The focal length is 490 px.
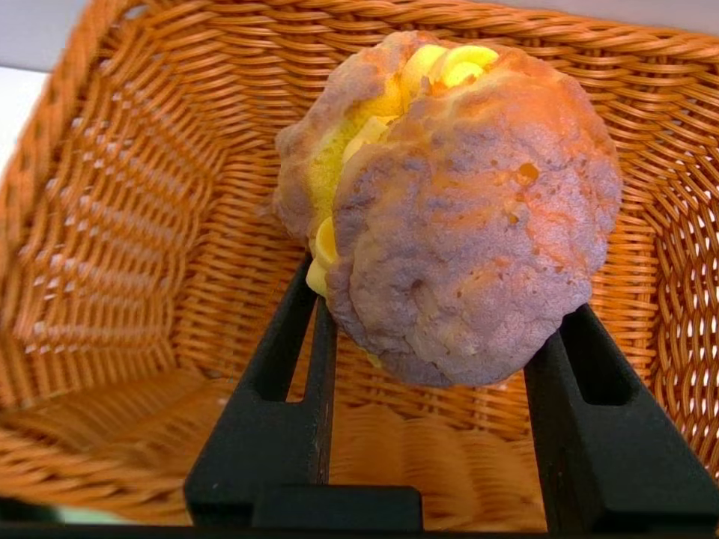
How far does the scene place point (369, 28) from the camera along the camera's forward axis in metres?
0.198

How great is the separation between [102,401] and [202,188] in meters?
0.110

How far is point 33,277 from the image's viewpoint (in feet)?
0.557

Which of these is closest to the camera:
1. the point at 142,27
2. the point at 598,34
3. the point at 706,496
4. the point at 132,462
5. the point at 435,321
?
the point at 706,496

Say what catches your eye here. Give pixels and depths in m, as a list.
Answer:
- pinkish-brown bun (459, 209): 0.073 m

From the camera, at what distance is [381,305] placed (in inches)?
3.19

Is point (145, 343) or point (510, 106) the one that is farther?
point (145, 343)

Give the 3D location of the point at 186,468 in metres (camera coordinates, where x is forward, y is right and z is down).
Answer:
(0.144, -0.051, 0.058)

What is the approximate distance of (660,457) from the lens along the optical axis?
0.208 feet

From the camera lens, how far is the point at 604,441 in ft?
0.217

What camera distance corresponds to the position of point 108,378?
191mm

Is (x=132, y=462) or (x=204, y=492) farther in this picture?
(x=132, y=462)

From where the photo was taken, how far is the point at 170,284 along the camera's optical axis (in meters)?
0.228

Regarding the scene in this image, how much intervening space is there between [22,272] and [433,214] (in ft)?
0.511

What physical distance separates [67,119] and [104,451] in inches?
4.62

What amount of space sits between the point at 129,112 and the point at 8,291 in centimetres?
8.4

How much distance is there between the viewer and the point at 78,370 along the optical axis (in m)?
0.181

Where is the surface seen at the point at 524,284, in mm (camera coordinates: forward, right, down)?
(74, 26, 2)
